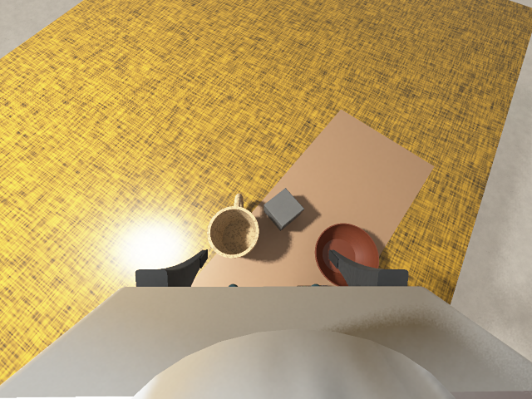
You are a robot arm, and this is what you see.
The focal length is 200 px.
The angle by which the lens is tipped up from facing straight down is 18°.
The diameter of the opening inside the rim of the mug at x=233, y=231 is 6 centimeters.
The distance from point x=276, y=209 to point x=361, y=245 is 15 centimeters.
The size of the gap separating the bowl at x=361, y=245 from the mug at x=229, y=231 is 9 centimeters.
